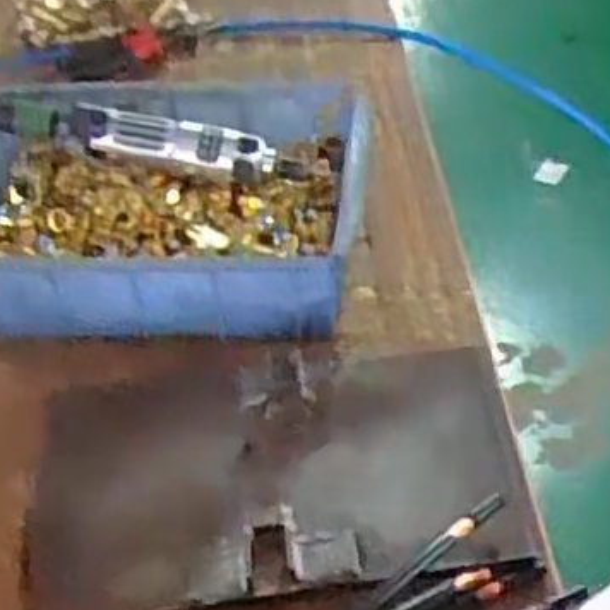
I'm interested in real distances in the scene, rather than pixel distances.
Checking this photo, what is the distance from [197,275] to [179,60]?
14.77 inches

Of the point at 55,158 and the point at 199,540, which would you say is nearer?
the point at 199,540

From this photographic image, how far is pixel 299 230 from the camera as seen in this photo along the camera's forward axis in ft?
2.657

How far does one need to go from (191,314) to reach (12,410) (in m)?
0.141

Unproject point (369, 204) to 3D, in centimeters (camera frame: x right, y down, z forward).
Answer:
(5.1, -7.9, 86.5)

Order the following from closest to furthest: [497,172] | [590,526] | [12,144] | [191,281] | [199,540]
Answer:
[199,540], [191,281], [12,144], [590,526], [497,172]

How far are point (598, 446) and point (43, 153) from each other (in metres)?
1.037

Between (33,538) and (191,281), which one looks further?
(191,281)

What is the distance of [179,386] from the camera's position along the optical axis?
734 mm

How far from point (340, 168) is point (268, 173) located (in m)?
0.066

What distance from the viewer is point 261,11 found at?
3.439 feet

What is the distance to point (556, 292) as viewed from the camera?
1.832 m

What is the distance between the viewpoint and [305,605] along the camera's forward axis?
2.003 ft

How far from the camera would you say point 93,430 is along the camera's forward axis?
709 millimetres

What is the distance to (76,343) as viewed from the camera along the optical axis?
0.782m

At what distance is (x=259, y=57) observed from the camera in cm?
101.9

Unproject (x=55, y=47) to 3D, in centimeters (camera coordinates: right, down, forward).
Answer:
(-23.1, -23.9, 103.6)

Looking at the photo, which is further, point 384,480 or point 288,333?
point 288,333

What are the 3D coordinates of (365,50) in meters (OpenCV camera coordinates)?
(0.057, -0.238, 1.030)

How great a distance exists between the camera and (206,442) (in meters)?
0.696

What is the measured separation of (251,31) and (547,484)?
830 mm

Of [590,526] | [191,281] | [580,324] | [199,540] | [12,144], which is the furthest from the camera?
[580,324]

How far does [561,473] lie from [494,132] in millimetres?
811
